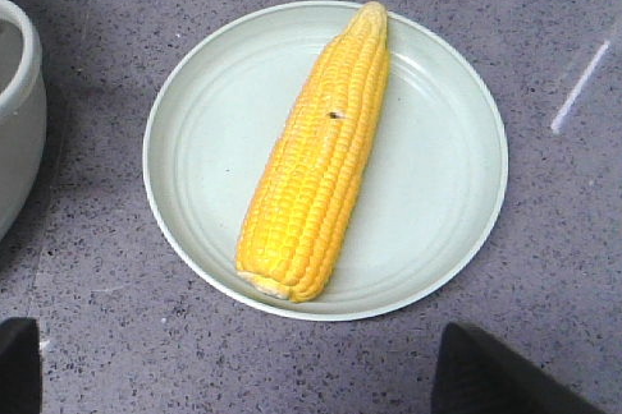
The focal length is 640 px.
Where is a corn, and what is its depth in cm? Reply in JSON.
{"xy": [297, 219], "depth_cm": 30.9}
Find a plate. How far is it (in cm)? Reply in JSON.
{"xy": [430, 199], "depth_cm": 35.2}
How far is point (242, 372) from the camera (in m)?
0.330
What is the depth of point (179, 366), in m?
0.333
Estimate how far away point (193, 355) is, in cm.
33.5
